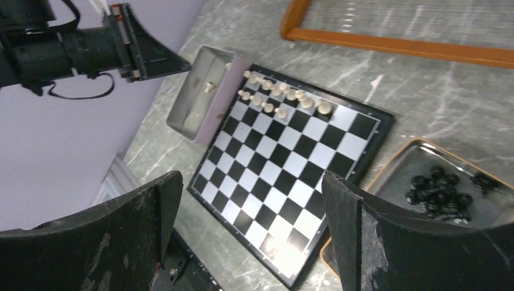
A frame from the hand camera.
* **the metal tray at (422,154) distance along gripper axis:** 4.8 in.
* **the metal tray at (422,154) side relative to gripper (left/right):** Right.
